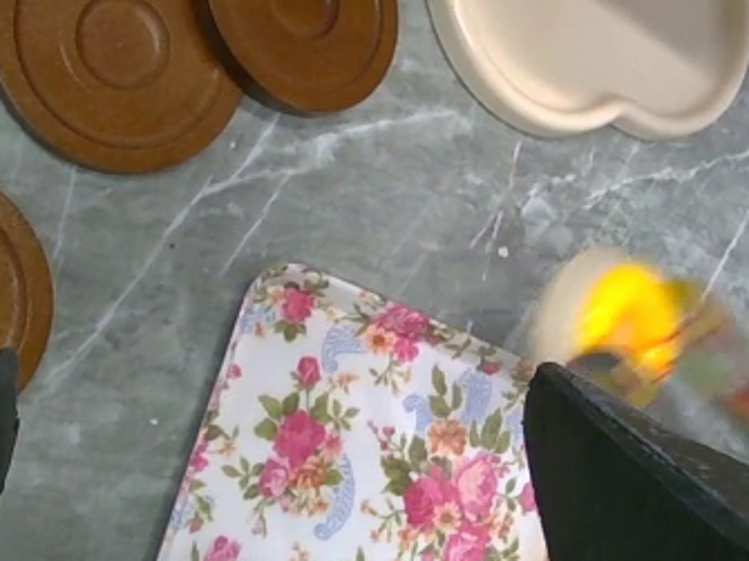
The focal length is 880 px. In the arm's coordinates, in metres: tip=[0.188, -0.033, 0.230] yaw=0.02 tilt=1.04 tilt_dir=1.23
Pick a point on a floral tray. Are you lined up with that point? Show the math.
Floral tray: at (358, 474)
Going straight down, the gripper lands at: (4, 339)
Error right in the picture ≈ 0.166 m
Error up in the picture ≈ -0.063 m
Picture right, in the arm's axes = (cos(yaw), sin(yaw)) = (cos(0.02), sin(0.02)) = (1.000, 0.020)
Picture up, in the arm's axes = (-sin(yaw), cos(yaw)) = (-0.020, 1.000)
Move = error right · picture right + error up · picture up = 0.166 · (1.000, 0.020) + (-0.063) · (-0.020, 1.000) = (0.167, -0.060) m
Goal = tip + move = (0.188, -0.033) + (0.167, -0.060) = (0.355, -0.093) m
Distance to move = √(0.167² + (-0.060)²) = 0.177 m
Lined up (within 0.02 m)? 0.177 ≥ 0.02, so no
